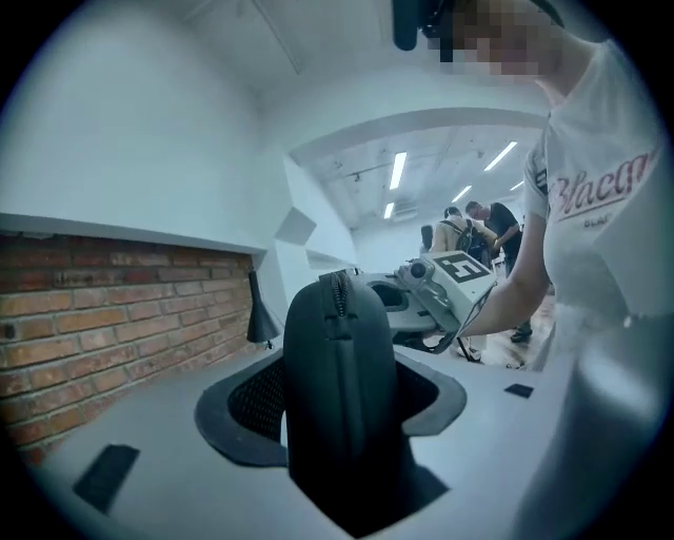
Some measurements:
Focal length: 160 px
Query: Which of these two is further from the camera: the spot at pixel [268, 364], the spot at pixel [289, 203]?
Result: the spot at pixel [289, 203]
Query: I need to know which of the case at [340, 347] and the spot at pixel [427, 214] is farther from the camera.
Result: the spot at pixel [427, 214]
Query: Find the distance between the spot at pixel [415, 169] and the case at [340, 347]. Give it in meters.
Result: 4.2 m
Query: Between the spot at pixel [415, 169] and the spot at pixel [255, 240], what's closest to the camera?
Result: the spot at pixel [255, 240]
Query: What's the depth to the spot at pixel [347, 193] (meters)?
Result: 3.5 m
